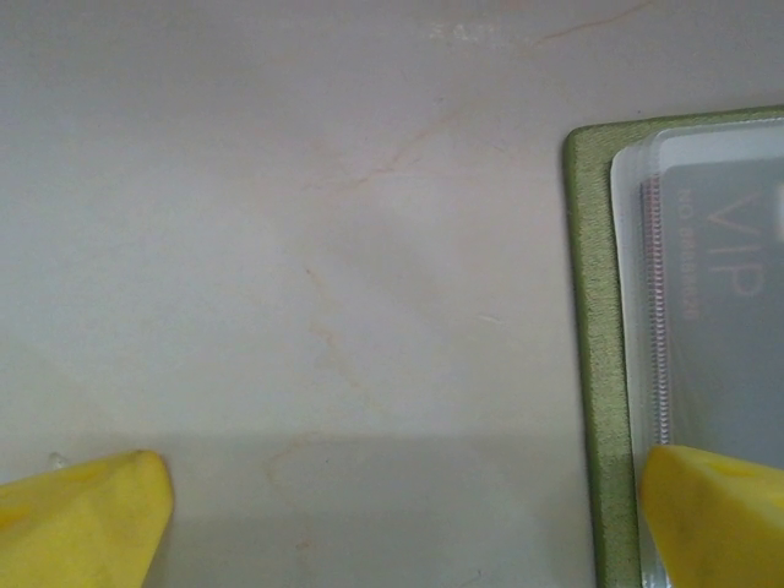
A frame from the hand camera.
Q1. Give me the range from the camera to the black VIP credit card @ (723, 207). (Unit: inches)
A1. 3.8 inches

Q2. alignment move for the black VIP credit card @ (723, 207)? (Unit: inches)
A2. right 2.6 inches, up 1.8 inches

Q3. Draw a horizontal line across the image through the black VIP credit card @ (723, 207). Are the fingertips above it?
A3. no

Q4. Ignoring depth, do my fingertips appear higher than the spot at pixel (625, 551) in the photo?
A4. yes

